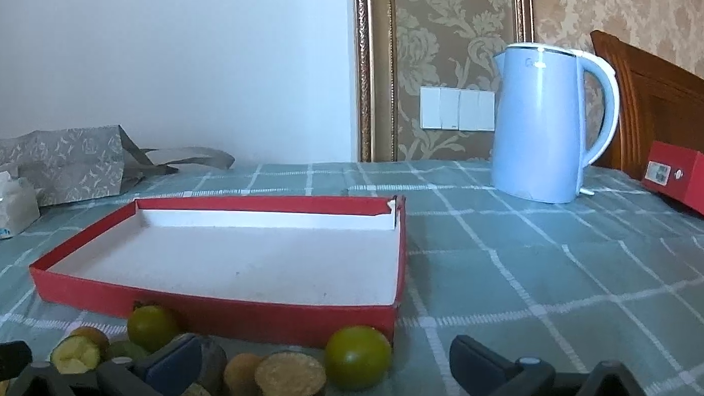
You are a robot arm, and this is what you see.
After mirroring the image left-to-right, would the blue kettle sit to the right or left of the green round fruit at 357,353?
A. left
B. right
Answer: A
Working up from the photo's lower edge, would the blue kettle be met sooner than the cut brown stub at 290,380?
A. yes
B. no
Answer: B
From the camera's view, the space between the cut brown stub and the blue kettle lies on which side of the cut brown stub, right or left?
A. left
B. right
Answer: B
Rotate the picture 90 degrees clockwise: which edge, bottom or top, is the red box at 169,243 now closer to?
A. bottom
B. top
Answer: B
